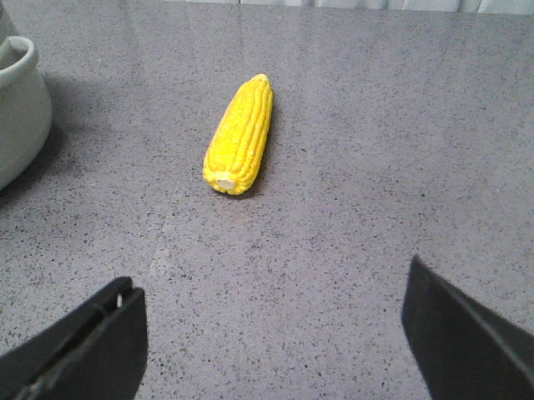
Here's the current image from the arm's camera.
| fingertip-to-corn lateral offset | 1.2 inches left |
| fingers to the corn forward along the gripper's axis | 10.1 inches |
